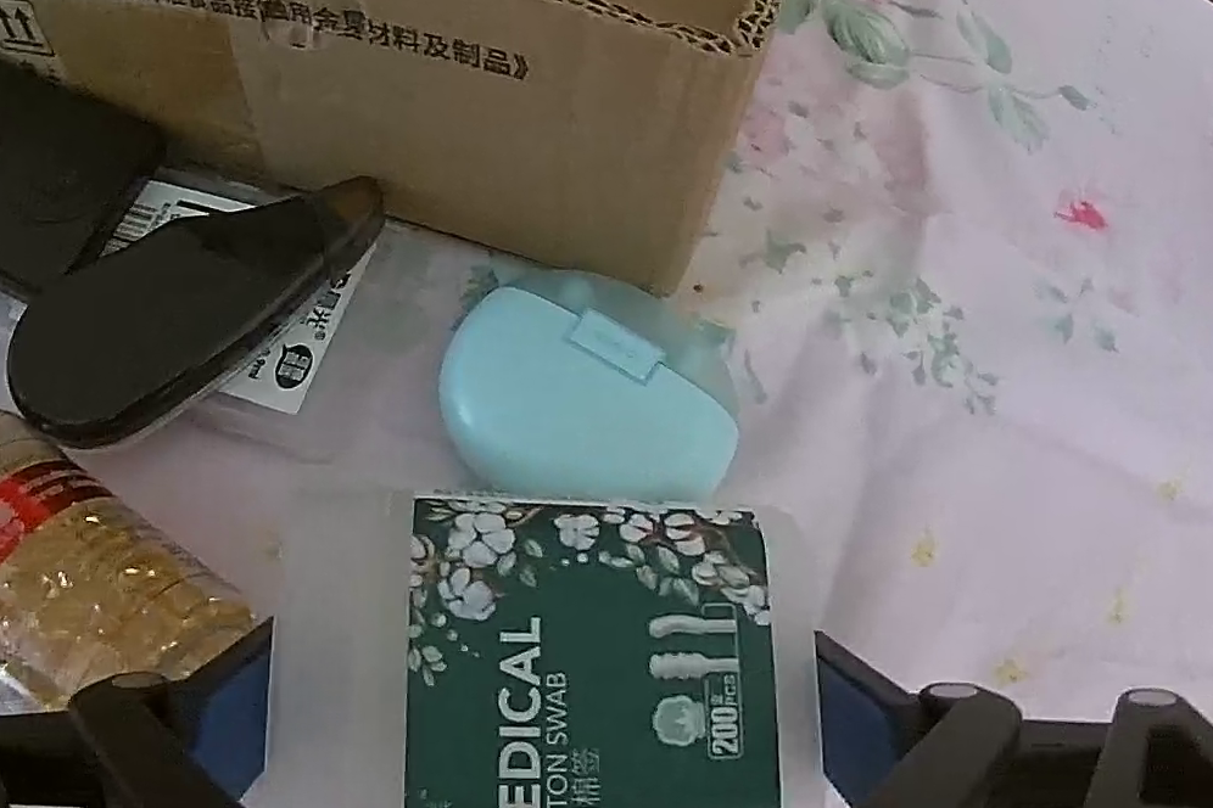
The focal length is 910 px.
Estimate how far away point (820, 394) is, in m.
0.195
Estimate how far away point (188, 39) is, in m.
0.160
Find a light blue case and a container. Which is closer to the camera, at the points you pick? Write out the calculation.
Light blue case: pixel (576, 387), depth ≈ 16.8 cm
Container: pixel (15, 562), depth ≈ 12.5 cm
Depths: 12.5 < 16.8
Closer: container
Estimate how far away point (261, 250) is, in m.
0.174
